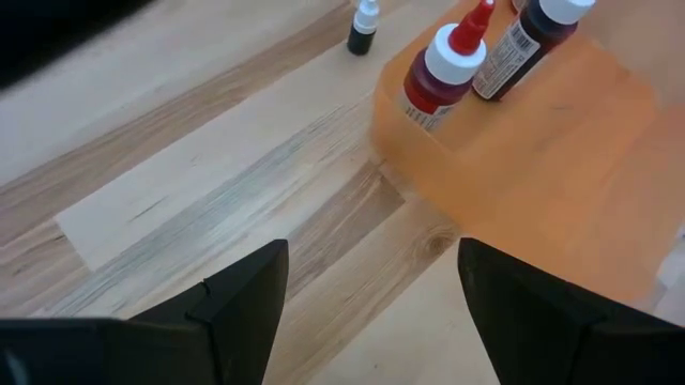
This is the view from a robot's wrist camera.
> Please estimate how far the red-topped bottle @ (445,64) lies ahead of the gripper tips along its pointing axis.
about 8.7 cm
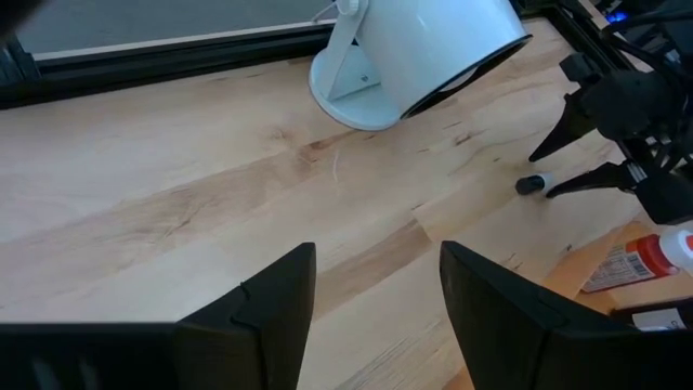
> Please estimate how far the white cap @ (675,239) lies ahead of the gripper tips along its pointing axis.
about 15.0 cm
